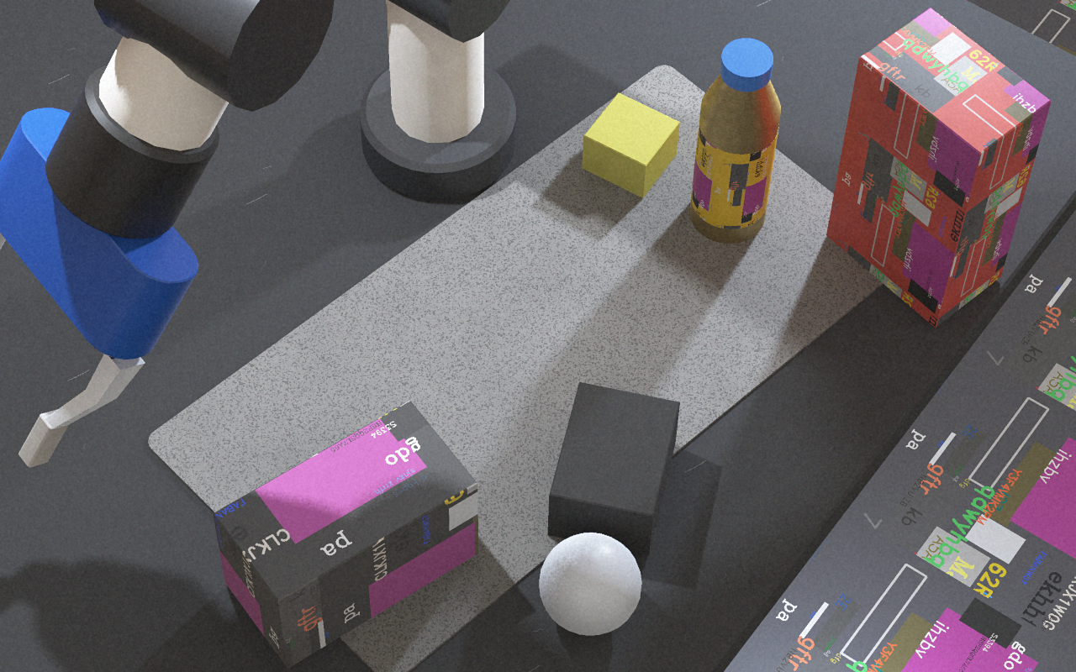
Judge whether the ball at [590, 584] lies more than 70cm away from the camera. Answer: Yes.
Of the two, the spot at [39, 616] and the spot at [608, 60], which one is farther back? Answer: The spot at [608, 60] is more distant.
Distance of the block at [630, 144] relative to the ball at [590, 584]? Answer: About 32cm, straight-line.
